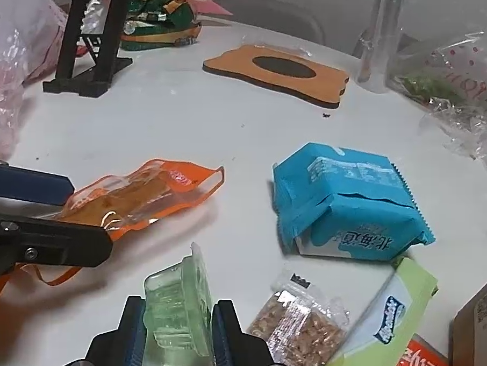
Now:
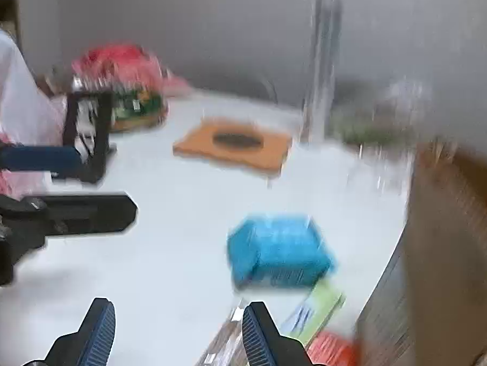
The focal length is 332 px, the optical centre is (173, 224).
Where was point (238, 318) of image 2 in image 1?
[283, 303]
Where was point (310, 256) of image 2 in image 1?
[402, 213]
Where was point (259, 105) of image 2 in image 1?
[308, 41]
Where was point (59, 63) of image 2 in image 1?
out of view
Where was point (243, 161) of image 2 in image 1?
[292, 89]
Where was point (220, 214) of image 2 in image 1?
[261, 142]
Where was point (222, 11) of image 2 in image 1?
out of view
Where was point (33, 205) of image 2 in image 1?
moved
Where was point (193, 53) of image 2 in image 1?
out of view
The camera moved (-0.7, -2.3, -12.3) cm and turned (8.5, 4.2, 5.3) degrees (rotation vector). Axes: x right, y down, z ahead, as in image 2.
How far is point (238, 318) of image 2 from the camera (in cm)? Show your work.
Match in image 1: (283, 303)
Lens distortion: too large to triangulate
Depth by eye ≈ 28.4 cm
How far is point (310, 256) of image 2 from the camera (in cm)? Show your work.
Match in image 1: (402, 213)
Lens distortion: too large to triangulate
Depth by eye ≈ 28.8 cm
